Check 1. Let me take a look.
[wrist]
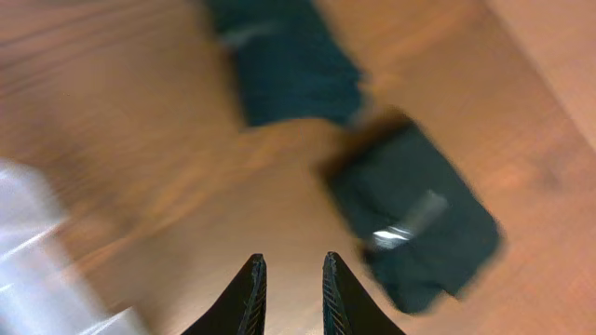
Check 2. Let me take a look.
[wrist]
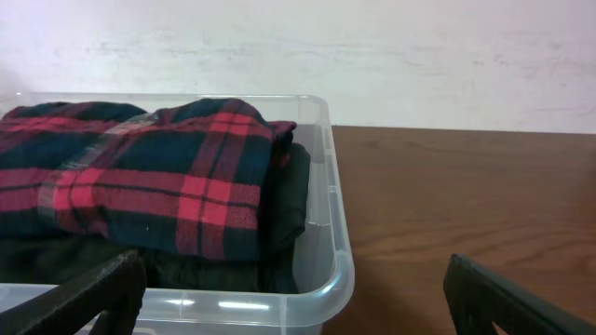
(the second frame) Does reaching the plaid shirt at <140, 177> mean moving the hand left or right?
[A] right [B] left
B
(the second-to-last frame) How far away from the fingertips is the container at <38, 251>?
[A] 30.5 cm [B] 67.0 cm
A
